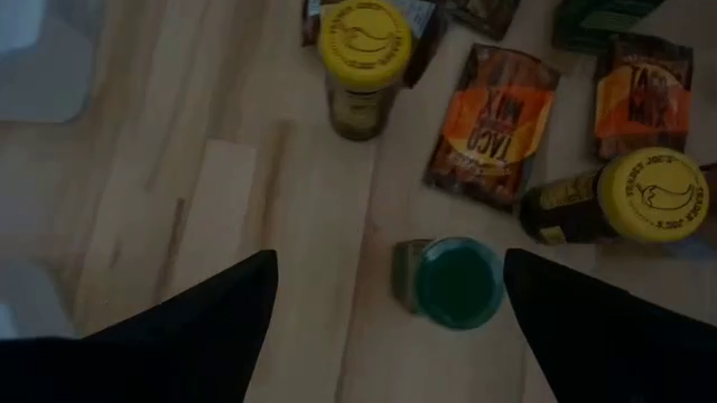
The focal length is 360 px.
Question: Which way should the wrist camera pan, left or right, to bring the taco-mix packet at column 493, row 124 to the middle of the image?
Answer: Right.

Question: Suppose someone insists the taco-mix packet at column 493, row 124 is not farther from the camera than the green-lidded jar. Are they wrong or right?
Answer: Wrong.

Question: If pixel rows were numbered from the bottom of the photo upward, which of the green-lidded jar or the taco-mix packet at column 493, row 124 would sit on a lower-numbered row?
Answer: The green-lidded jar.

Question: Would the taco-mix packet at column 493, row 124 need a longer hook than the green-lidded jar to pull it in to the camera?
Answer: Yes.

